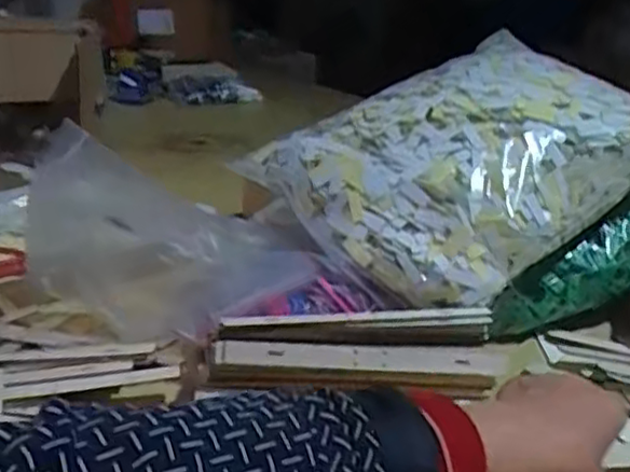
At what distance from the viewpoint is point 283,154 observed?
0.655 metres

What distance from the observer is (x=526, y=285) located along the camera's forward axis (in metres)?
0.637

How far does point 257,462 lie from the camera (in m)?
0.292

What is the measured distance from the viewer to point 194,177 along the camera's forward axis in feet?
4.266

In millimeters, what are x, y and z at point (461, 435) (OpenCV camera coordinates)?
(71, 97, 349)

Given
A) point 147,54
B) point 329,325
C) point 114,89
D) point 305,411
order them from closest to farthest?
1. point 305,411
2. point 329,325
3. point 114,89
4. point 147,54

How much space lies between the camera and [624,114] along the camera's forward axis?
630mm

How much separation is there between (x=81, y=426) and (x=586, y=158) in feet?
1.577

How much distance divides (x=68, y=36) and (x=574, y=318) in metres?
0.784

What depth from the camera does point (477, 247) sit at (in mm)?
566

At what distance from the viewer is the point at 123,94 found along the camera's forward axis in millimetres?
1567

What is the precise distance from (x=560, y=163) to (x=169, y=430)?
1.435 feet

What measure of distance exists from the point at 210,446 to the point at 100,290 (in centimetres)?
48.9

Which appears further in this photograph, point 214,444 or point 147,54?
point 147,54

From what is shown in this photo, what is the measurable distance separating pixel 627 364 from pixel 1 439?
49.1 centimetres

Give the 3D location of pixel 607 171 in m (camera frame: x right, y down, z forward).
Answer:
(0.252, -0.055, 0.615)

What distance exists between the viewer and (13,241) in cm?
81.2

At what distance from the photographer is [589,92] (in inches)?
25.10

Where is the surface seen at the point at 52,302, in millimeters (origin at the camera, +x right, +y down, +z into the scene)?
(-252, 64, 711)

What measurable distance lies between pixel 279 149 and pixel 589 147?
0.271 m

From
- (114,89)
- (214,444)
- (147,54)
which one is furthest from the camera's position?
(147,54)

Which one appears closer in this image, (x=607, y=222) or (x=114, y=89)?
(x=607, y=222)

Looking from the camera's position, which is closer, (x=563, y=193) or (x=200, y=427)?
(x=200, y=427)
